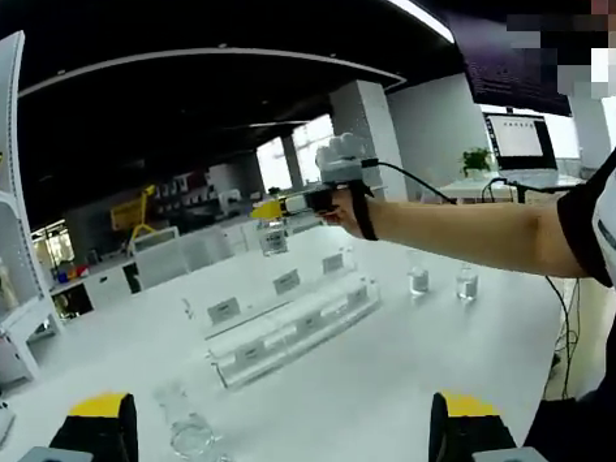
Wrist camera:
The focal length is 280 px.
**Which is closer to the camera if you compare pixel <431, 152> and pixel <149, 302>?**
pixel <149, 302>

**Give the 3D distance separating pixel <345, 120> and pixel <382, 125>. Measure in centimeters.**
63.7 centimetres

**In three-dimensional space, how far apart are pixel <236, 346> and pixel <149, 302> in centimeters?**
62.2 centimetres

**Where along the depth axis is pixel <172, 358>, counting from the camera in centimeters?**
44.9 centimetres

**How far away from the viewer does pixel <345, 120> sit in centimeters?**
455.2 centimetres

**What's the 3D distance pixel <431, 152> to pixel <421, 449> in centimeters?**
547.4 centimetres

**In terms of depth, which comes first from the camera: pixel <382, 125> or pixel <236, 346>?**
pixel <236, 346>

